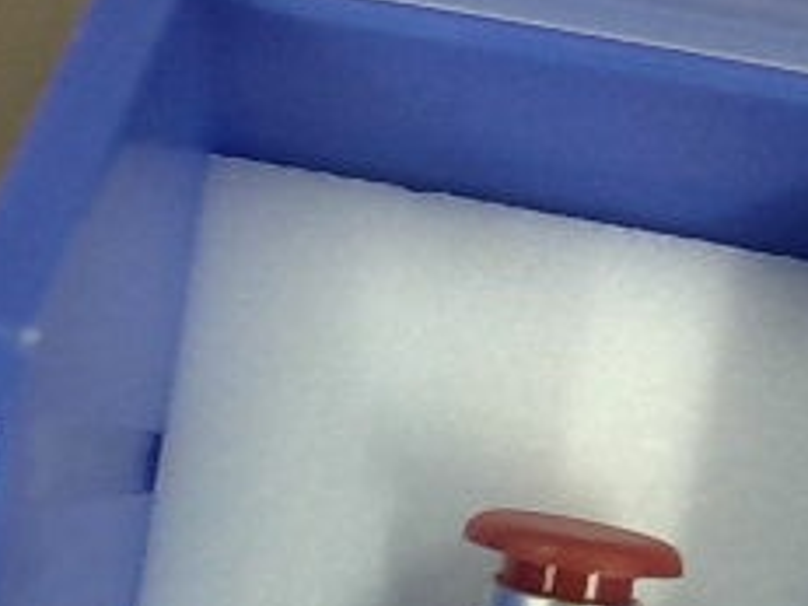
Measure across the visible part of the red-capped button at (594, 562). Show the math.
Actual size ≈ 3.3 cm
Edge pixels: (481, 544), (677, 576)
Apparent size = √((677 - 481)² + (576 - 544)²) = 199 px
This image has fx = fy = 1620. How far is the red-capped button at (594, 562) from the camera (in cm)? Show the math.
Distance from the camera = focal length × actual size / apparent size = 1620 × 3.3 / 199 = 26.9 cm
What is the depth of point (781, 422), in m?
0.301
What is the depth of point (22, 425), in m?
0.200
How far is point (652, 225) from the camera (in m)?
0.301
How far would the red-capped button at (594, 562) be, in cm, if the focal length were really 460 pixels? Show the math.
Distance from the camera = focal length × actual size / apparent size = 460 × 3.3 / 199 = 7.6 cm
